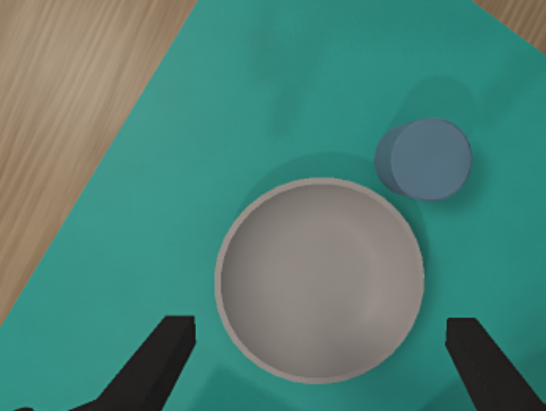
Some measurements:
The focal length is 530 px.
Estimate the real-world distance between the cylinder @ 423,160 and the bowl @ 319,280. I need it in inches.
~3.3 inches
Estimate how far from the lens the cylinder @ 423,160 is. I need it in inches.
~9.0 inches
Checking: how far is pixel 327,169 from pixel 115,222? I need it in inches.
~4.3 inches
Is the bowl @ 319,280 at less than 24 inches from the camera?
yep
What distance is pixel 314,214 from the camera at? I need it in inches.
~10.5 inches
